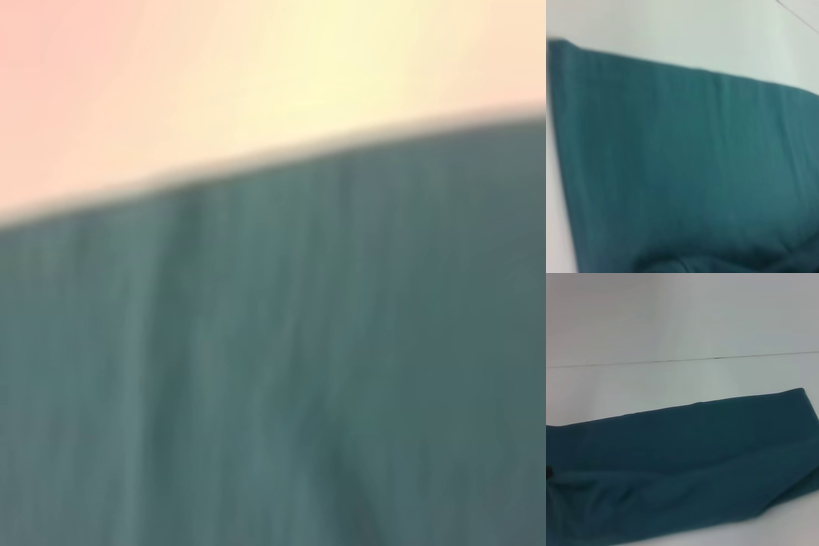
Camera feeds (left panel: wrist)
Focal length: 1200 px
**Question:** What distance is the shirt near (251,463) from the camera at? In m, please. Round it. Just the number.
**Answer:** 0.37

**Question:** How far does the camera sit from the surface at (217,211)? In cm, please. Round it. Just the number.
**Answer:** 42

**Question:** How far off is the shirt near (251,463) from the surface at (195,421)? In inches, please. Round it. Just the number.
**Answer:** 1

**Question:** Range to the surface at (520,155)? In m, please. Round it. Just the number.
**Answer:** 0.36

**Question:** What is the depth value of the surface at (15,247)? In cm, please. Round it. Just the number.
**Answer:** 48

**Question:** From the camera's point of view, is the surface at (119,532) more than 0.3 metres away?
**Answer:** Yes

